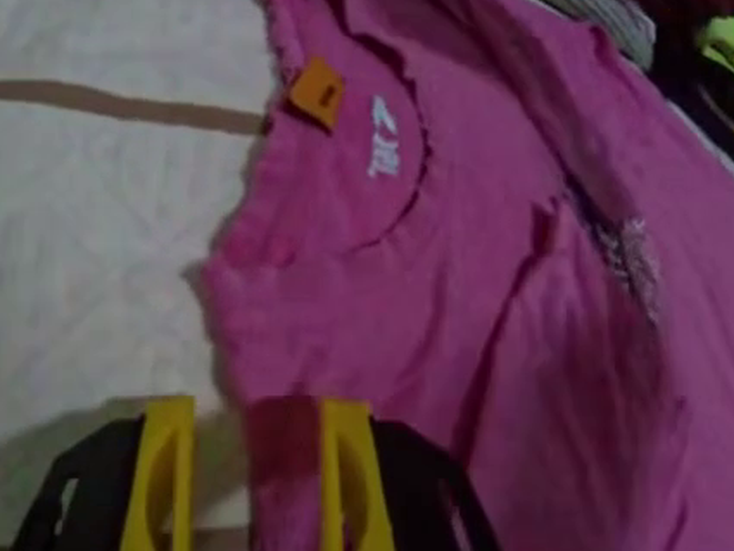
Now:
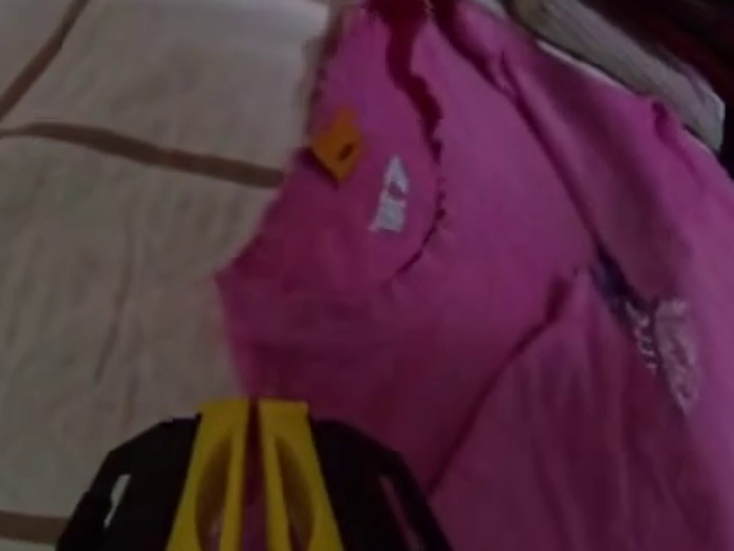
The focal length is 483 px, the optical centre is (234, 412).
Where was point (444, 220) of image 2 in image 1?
[433, 158]
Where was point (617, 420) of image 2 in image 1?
[605, 342]
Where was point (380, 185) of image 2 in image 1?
[371, 127]
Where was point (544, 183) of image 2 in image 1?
[512, 115]
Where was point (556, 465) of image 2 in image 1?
[562, 393]
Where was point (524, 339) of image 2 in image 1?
[518, 273]
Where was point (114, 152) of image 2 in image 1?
[78, 109]
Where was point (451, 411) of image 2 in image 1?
[468, 354]
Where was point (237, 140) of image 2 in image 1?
[212, 86]
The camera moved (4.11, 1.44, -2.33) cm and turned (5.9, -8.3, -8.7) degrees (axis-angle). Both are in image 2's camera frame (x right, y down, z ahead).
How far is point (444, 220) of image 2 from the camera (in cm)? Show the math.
Same point in image 1: (433, 158)
Lens distortion: too large to triangulate
Estimated depth ≈ 25.2 cm
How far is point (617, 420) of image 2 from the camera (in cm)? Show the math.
Same point in image 1: (605, 342)
Lens distortion: too large to triangulate
Estimated depth ≈ 24.9 cm
